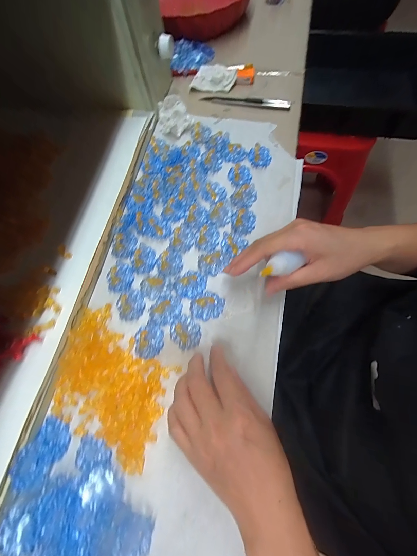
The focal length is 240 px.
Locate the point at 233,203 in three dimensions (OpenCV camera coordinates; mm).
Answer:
(33, -96, 313)

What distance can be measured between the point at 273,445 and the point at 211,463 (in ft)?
0.160

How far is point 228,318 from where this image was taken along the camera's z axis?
0.270 metres

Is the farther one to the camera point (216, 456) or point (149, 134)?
point (149, 134)

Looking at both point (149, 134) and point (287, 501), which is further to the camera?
point (149, 134)

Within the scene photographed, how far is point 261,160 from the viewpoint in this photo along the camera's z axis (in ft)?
1.101

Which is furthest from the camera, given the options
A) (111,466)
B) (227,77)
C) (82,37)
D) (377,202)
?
(377,202)

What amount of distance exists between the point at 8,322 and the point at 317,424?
0.366 metres

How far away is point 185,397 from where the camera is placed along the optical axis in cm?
20.3

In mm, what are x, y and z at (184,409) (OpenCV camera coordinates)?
(-20, 108, 198)

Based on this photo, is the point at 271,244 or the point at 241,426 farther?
the point at 271,244

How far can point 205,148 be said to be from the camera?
1.152ft

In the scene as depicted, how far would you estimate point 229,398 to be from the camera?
194 millimetres

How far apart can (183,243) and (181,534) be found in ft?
0.905

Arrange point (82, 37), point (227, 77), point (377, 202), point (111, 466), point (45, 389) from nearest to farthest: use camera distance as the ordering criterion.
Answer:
point (111, 466) < point (45, 389) < point (82, 37) < point (227, 77) < point (377, 202)

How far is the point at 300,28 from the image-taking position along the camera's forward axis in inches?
19.62

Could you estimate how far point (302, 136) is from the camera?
2.206 feet

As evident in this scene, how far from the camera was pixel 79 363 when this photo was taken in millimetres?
245

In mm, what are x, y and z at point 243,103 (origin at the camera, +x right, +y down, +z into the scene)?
(55, -272, 379)

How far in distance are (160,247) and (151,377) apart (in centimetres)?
15.1

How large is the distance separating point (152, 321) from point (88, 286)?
85 mm

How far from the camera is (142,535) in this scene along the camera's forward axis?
0.201m

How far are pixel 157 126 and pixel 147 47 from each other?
0.092 metres
